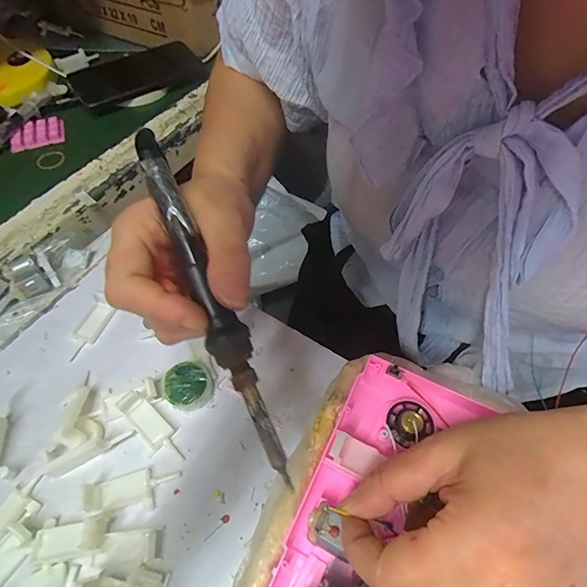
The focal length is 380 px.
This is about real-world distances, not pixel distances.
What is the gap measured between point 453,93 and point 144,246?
0.172 meters

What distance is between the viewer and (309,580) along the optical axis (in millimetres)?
195

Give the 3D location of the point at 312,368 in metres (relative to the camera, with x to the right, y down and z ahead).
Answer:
(0.015, 0.058, 0.292)

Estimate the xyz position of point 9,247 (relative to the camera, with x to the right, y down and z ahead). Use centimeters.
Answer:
(-25.9, -4.2, 34.4)

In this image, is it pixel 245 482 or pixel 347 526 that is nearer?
pixel 347 526

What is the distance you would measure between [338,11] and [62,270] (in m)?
0.298

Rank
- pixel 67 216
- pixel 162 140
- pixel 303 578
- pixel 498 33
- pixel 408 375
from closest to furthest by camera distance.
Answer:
pixel 498 33, pixel 303 578, pixel 408 375, pixel 67 216, pixel 162 140

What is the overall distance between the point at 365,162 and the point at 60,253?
0.956 feet

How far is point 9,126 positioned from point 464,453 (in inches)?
22.29

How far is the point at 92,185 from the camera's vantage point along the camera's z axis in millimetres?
393

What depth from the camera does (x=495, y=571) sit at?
0.421 feet

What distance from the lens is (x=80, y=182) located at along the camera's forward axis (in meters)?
0.396

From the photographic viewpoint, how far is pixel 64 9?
685 mm

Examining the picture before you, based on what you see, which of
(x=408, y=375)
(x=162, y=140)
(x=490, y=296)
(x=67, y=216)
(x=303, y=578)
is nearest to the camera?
(x=303, y=578)

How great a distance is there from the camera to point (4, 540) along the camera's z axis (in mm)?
226

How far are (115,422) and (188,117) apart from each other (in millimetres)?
362

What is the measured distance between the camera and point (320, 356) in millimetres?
296

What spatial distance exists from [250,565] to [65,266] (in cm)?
28.9

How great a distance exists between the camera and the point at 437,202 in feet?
0.670

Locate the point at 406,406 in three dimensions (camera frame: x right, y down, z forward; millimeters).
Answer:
(71, 71, 237)

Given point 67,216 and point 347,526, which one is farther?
point 67,216

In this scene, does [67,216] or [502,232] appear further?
[67,216]

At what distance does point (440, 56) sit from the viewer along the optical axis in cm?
18.0
